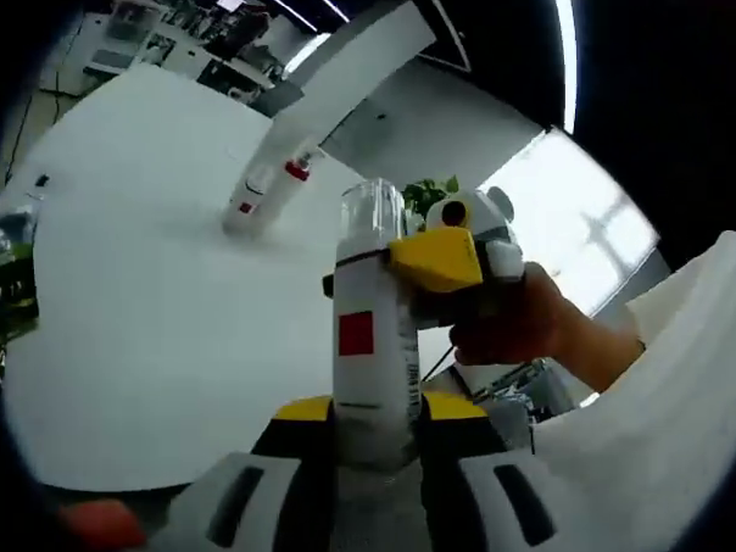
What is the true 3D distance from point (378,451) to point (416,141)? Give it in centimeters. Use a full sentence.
Between point (378,451) and point (416,141), the distance is 327.6 centimeters.

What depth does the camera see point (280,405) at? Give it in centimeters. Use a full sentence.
The z-distance from the camera to point (280,405) is 23.5 centimeters.

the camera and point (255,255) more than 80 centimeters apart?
No

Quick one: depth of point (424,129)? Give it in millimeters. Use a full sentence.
The distance from the camera to point (424,129) is 2770 millimeters.

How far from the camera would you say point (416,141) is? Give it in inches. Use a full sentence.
Point (416,141) appears at a camera distance of 110.7 inches.

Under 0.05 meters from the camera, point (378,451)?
No

